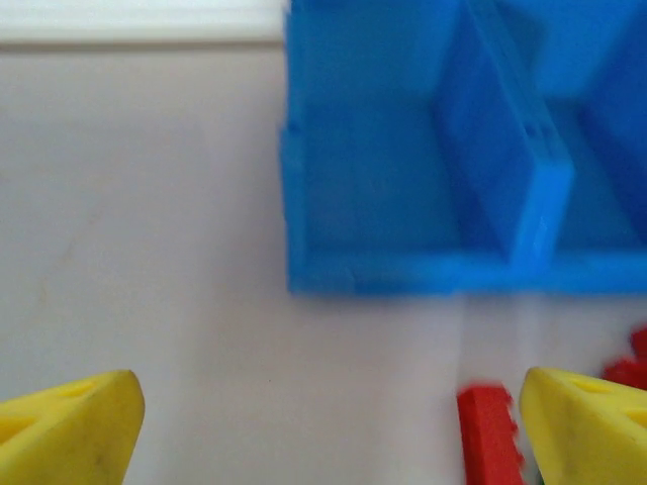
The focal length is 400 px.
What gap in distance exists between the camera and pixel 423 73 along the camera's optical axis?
373 mm

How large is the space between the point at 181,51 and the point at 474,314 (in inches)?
16.82

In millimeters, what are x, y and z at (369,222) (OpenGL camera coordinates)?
(38, 16, -329)

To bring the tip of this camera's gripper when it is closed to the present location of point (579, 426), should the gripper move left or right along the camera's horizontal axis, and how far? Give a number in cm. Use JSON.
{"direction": "right", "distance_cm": 4.6}

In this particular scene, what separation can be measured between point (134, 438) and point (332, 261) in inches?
6.41

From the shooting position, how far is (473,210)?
1.002 ft

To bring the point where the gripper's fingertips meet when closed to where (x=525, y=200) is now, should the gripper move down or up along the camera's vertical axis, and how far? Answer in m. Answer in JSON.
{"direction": "up", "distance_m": 0.059}

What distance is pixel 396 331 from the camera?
283 mm

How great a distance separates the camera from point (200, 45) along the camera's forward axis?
18.51 inches

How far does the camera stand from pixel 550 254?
241mm

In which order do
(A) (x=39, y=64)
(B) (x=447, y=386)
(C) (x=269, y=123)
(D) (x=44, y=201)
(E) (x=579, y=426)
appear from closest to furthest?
(E) (x=579, y=426) → (B) (x=447, y=386) → (D) (x=44, y=201) → (C) (x=269, y=123) → (A) (x=39, y=64)

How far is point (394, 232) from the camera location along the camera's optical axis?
324mm

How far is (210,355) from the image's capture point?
270mm

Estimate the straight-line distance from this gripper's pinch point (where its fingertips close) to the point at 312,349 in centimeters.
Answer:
18.5

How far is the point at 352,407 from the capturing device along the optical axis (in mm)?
254

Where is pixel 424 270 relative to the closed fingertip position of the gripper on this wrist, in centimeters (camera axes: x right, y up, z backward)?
(6.1, 1.7, -15.3)

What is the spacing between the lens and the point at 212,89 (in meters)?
0.423

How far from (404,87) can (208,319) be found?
0.918ft

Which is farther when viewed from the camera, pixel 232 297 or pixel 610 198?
pixel 610 198

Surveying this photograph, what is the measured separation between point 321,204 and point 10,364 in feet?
0.814

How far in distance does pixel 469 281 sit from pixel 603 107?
26.5 centimetres

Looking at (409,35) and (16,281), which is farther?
(409,35)

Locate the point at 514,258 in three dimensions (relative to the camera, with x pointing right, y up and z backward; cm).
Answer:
(11.8, -1.0, -24.6)

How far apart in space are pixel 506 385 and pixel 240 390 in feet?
0.583

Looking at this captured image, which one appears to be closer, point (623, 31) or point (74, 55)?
point (623, 31)

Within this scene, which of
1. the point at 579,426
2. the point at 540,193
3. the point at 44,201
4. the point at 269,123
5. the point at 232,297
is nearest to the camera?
the point at 579,426

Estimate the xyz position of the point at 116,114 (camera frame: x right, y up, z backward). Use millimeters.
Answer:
(-209, 128, -397)
